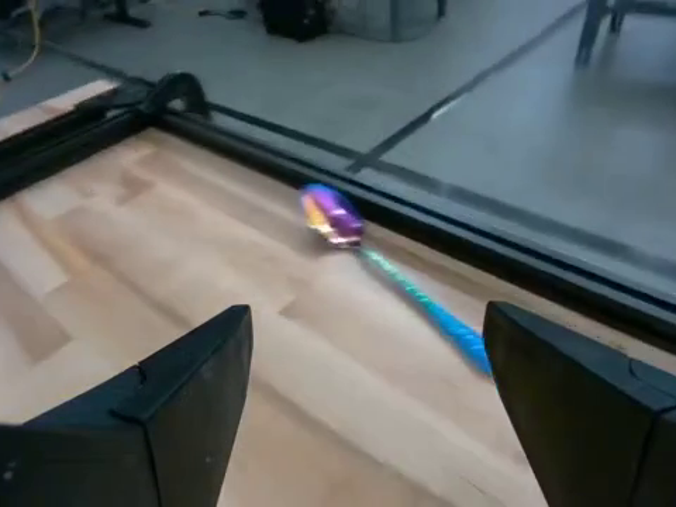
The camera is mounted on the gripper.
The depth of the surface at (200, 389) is 3.0 inches.
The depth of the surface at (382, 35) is 117.3 inches.
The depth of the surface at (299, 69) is 113.0 inches.
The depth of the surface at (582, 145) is 78.9 inches.
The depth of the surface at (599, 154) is 76.7 inches.
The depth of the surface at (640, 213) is 65.3 inches.
